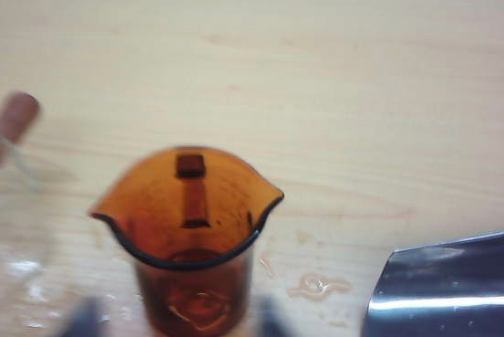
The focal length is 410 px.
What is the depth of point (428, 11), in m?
0.424
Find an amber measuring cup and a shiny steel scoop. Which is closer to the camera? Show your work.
Amber measuring cup: pixel (189, 210), depth ≈ 18.7 cm
Shiny steel scoop: pixel (436, 308), depth ≈ 16.3 cm
Depths: 16.3 < 18.7
Answer: shiny steel scoop
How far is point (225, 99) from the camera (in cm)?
31.1
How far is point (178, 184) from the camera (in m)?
0.176
